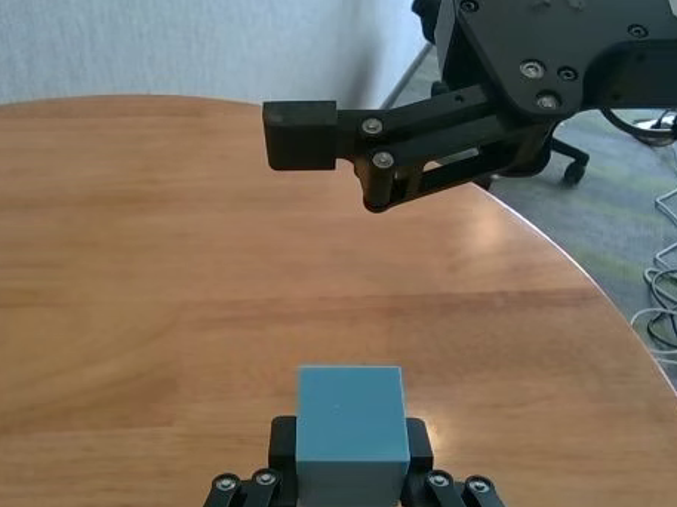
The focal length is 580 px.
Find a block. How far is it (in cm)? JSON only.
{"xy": [353, 455], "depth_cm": 14.8}
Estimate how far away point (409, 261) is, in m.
0.339
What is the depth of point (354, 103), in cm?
165.6
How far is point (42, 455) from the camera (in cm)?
24.3
